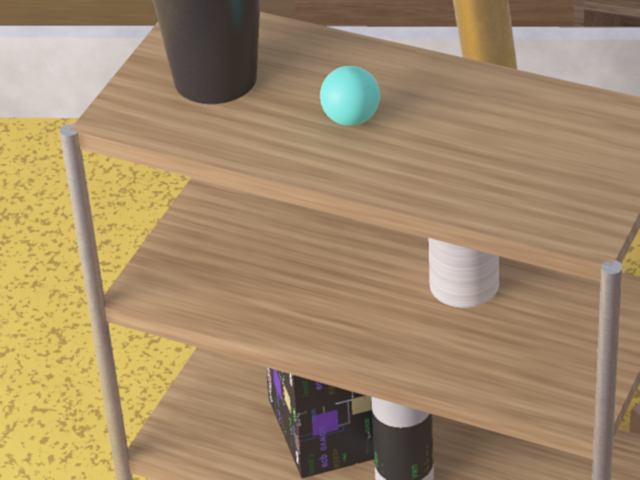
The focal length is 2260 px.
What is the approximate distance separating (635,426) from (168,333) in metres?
0.508

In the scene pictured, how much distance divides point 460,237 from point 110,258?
0.802 m

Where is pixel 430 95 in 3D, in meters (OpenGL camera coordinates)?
(0.075, 0.098, -1.538)

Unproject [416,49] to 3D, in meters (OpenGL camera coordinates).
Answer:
(0.067, 0.133, -1.577)

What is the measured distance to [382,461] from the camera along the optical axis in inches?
66.24

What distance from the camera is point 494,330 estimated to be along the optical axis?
62.83 inches

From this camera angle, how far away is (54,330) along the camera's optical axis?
2113 mm

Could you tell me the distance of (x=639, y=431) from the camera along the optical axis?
194.6cm

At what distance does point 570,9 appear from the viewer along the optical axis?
362.6cm

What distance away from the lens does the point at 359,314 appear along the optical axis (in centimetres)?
161.5

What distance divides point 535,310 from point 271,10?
249.1cm

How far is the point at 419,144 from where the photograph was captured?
4.918 feet

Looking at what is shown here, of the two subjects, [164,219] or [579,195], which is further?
[164,219]

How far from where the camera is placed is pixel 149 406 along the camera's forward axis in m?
2.033

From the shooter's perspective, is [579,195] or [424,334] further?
[424,334]

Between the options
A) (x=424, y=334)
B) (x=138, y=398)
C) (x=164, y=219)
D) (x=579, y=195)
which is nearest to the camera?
(x=579, y=195)

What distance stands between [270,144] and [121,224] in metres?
0.735

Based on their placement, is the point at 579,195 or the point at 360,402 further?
the point at 360,402

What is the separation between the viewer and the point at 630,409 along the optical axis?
2.000m

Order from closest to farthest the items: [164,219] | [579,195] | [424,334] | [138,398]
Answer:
[579,195] < [424,334] < [164,219] < [138,398]

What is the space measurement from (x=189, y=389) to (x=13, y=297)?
406 millimetres

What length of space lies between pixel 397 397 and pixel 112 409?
25.1 cm

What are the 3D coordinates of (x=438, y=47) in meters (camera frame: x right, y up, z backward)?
(0.118, 0.192, -2.258)
